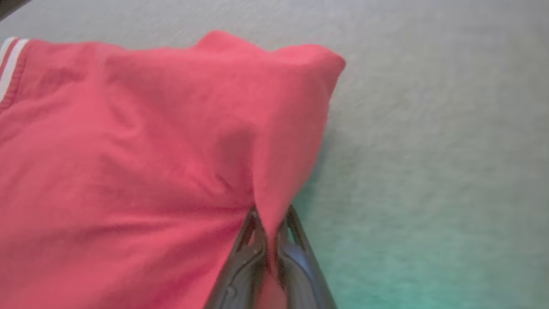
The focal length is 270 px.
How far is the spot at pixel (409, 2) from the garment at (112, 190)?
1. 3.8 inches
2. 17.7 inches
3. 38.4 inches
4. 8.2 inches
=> 4
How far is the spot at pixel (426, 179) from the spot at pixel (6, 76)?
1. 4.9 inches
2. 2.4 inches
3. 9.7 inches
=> 3
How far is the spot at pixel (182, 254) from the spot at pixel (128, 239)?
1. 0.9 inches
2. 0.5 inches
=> 1
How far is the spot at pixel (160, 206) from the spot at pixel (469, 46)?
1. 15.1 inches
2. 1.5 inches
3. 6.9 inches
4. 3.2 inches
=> 3
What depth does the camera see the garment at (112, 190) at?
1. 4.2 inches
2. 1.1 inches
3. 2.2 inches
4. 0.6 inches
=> 1
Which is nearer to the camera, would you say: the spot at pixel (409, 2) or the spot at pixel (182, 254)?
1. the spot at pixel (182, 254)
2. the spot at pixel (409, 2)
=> 1
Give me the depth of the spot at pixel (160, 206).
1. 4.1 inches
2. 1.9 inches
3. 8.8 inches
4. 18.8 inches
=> 1
